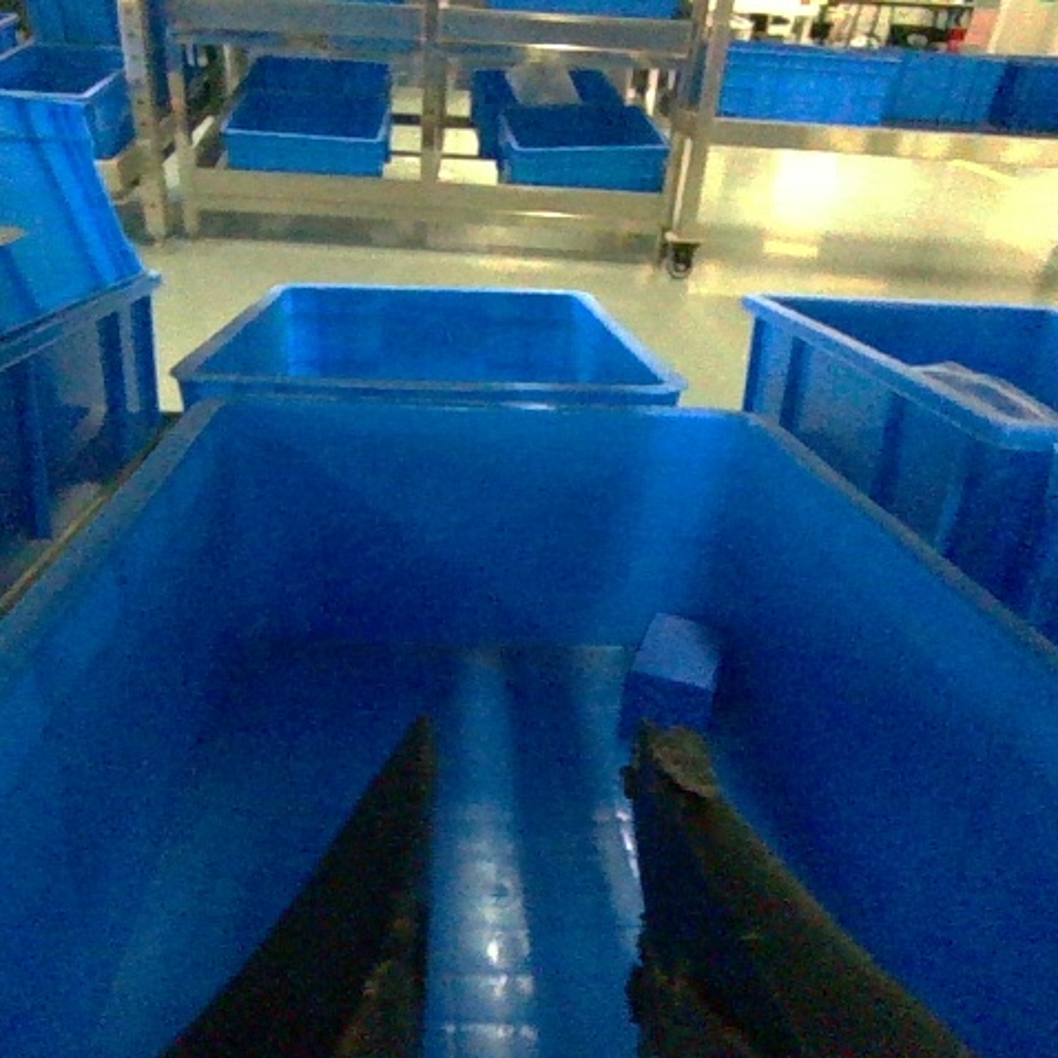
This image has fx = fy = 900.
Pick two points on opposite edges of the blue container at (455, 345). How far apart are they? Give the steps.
True size ≈ 31.5 cm
Endpoints: (204, 345), (640, 345)
Apparent size = 640 - 204 = 436 px
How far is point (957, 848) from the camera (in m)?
0.292
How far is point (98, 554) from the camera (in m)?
0.309
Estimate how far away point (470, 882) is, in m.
0.387
